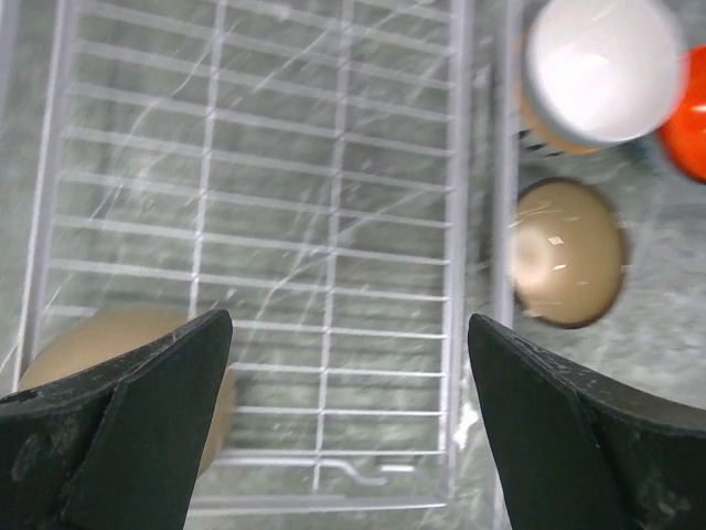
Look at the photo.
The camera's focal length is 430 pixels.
distance camera the spot at [628, 478] -> Roughly 6.5 cm from the viewpoint.
Is the spot at [355, 124] more than 80 cm from where the picture was taken? (Y/N) -> N
How much distance separates the camera from the spot at [646, 213]? -> It's 41.3 cm away.
How far does the camera sit from the spot at [98, 324]? -> Its depth is about 22.9 cm.
in the picture how much farther away the spot at [270, 441] is than the spot at [131, 481] -> by 23.2 cm
Estimate how far from the lens the spot at [496, 343] is. -> It's roughly 12.0 cm from the lens.
